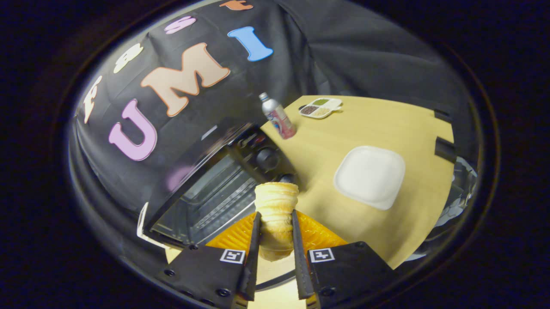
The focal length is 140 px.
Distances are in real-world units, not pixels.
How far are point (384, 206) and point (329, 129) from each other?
30.4 cm

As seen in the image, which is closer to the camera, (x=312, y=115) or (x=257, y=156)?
(x=257, y=156)

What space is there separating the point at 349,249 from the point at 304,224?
0.187 feet

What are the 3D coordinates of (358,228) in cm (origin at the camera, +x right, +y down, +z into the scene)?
(13.5, 13.3, 18.2)

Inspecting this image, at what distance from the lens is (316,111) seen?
1.636 ft

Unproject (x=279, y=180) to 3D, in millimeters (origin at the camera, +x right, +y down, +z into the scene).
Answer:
(3, 39, 240)

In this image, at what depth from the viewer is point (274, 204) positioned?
13.4cm

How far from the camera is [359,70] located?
0.51m

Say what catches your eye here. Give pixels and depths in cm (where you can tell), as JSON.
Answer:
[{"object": "divided tray", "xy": [321, 107], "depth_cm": 50.3}, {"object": "pale rolled pastry", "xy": [276, 214], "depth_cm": 12.7}, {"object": "wooden table", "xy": [386, 128], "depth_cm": 29.3}, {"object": "small bottle", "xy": [276, 115], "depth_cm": 43.0}, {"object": "black toaster oven", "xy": [215, 189]}]

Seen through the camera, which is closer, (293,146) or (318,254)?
(318,254)

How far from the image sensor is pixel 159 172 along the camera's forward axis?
0.53 meters

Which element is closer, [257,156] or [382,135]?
[257,156]

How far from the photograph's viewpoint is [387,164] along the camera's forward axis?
0.749ft

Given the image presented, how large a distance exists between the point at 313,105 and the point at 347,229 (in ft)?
1.75

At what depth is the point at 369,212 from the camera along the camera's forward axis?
19.2 cm

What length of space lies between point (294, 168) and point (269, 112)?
0.26 meters

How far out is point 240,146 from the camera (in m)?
0.19

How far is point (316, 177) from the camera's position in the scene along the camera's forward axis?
30.7 cm
